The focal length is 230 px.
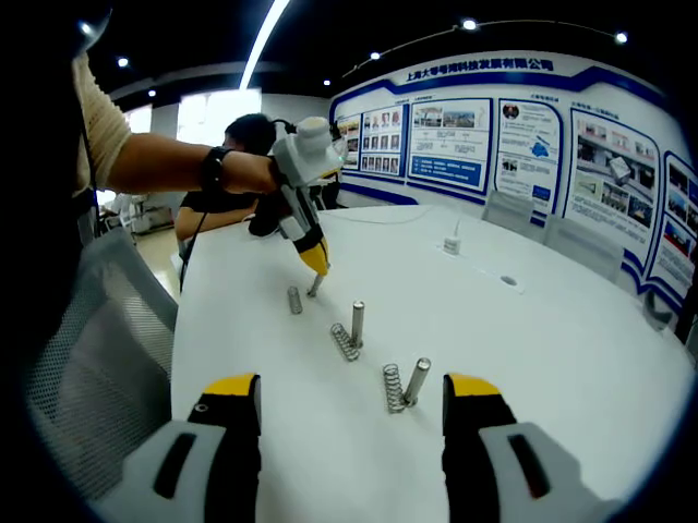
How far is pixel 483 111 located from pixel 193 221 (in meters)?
2.527

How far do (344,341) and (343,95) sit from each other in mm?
4887

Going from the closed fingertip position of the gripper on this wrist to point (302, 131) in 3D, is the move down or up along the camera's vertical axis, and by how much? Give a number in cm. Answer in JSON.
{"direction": "up", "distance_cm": 21.0}

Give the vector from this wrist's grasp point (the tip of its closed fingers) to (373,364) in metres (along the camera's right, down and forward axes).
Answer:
(0.017, 0.039, 0.103)

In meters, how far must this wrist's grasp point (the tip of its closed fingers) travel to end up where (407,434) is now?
0.093

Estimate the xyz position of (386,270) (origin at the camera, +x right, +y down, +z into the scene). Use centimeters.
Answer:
(6.3, 0.2, 43.0)

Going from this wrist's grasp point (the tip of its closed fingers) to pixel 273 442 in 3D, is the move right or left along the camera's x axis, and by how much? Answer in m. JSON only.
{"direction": "left", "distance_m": 0.069}

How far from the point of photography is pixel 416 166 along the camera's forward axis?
2650mm

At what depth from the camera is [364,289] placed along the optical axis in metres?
0.366

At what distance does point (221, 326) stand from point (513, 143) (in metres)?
2.396

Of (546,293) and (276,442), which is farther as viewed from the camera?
(546,293)

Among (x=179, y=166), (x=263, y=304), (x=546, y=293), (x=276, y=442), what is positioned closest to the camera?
(x=276, y=442)

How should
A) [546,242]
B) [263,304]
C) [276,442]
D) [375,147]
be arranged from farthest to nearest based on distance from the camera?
[375,147]
[546,242]
[263,304]
[276,442]

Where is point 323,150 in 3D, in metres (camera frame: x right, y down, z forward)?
(-0.033, -0.131, 0.227)

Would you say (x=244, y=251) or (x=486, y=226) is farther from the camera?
(x=486, y=226)

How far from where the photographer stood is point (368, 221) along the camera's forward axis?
0.750 metres

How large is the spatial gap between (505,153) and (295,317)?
2.309 metres

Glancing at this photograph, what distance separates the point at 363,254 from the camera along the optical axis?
19.55 inches

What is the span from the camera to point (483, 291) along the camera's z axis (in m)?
0.374

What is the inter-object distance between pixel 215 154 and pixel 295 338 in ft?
0.809

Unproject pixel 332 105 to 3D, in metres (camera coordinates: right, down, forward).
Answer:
(-0.458, -3.551, 4.007)

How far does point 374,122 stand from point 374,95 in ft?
1.656

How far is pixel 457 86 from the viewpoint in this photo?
1.724m

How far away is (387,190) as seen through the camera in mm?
3250

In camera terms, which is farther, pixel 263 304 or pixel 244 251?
pixel 244 251

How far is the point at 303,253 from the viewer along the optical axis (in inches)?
10.93

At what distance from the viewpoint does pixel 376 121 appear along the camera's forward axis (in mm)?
3025
